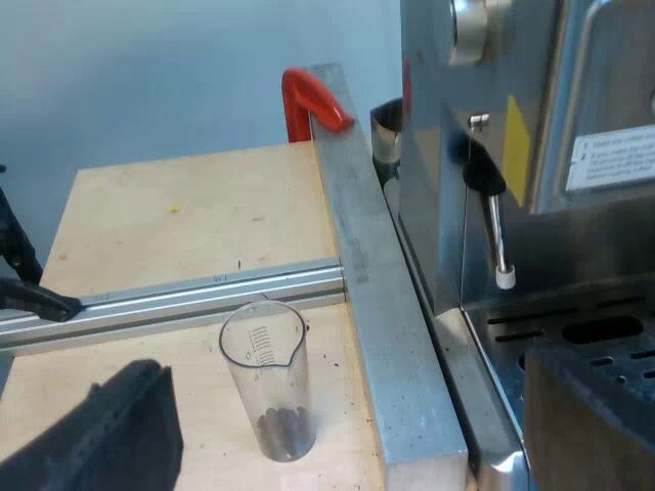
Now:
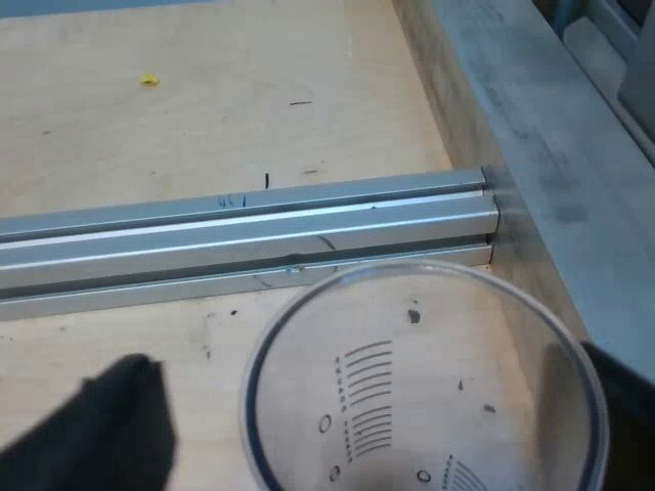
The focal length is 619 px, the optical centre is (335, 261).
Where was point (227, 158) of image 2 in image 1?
[218, 253]
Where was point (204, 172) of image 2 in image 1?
[206, 262]
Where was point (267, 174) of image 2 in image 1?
[239, 260]
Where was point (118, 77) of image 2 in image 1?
[156, 207]
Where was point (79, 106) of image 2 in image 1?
[136, 227]
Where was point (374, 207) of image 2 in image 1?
[287, 278]
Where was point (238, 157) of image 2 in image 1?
[224, 252]
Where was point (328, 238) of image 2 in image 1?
[265, 294]
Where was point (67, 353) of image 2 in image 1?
[145, 352]
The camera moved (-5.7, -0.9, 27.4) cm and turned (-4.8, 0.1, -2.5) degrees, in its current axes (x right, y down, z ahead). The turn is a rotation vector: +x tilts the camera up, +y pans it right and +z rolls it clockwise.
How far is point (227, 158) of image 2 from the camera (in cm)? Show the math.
Same point in image 1: (218, 253)
Lens distortion: small
Corrected for the turn = (218, 253) rotated by (4.8, -0.1, 2.5) degrees = (218, 196)
Disparity in y = 196 − 158 = 38 px
Pixels from centre = 196 − 261 = -65 px
Depth = (focal length × move down − pixels from centre × move ahead) ÷ disparity = (619 × (-0.9) − (-65) × 27.4) ÷ 38 = (-557.1 − (-1781)) ÷ 38 = 1223.9 ÷ 38 = 32.2 cm
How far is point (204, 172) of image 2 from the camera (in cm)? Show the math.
Same point in image 1: (206, 262)
Lens distortion: small
Corrected for the turn = (206, 262) rotated by (4.8, -0.1, 2.5) degrees = (206, 204)
Disparity in y = 204 − 172 = 32 px
Pixels from centre = 204 − 261 = -57 px
Depth = (focal length × move down − pixels from centre × move ahead) ÷ disparity = (619 × (-0.9) − (-57) × 27.4) ÷ 32 = (-557.1 − (-1561.8)) ÷ 32 = 1004.7 ÷ 32 = 31.4 cm
